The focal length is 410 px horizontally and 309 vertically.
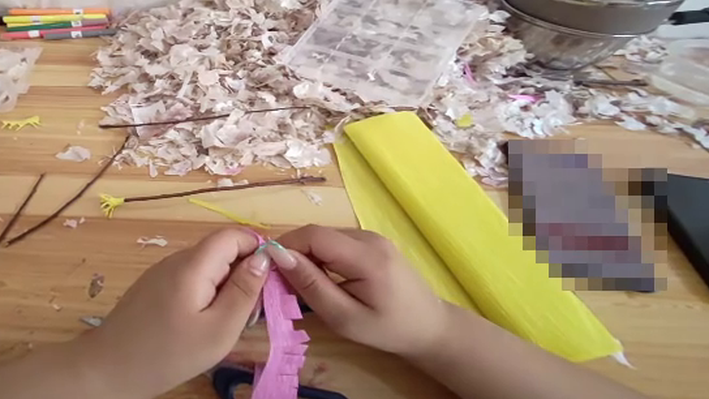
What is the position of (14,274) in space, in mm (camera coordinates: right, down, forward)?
(-235, 82, 261)

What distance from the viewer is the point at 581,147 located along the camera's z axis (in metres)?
0.539

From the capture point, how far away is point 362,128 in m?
0.420

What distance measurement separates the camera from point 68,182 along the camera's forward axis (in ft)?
1.014

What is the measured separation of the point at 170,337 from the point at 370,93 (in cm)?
33.5

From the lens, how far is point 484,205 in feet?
1.309

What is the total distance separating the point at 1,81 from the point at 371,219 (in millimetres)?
417

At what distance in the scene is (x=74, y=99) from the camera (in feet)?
1.176

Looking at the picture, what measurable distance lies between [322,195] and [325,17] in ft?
0.929

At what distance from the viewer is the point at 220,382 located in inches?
10.92

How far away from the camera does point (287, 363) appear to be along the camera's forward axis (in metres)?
0.250

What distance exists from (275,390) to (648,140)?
51.3 cm

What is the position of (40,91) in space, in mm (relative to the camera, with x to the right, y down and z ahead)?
(-328, -142, 349)

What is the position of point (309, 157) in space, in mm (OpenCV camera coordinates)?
(-38, -50, 402)

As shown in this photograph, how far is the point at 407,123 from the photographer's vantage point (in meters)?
0.426

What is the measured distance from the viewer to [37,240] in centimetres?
27.6
